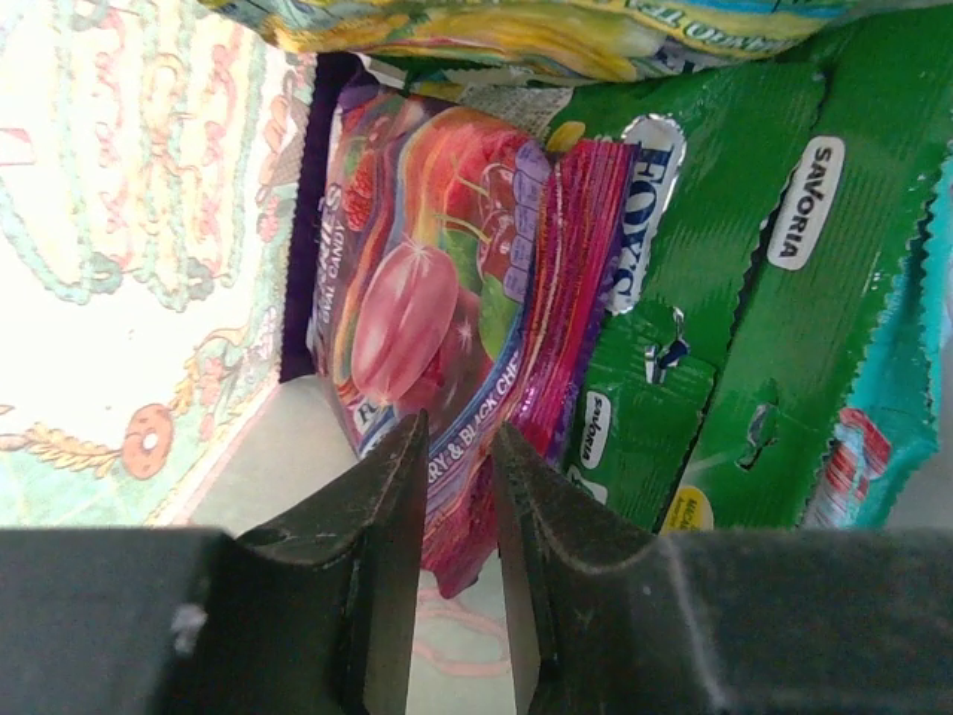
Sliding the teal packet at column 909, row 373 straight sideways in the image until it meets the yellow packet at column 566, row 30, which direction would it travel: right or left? left
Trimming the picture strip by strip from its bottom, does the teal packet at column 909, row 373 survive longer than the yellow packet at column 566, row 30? no
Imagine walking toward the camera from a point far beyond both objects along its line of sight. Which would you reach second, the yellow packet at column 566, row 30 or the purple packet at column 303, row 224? the yellow packet
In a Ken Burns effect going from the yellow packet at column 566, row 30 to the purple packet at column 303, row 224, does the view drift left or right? left
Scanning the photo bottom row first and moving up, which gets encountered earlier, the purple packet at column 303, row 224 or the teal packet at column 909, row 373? the teal packet
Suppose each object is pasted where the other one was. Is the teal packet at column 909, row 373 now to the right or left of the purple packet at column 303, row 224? left
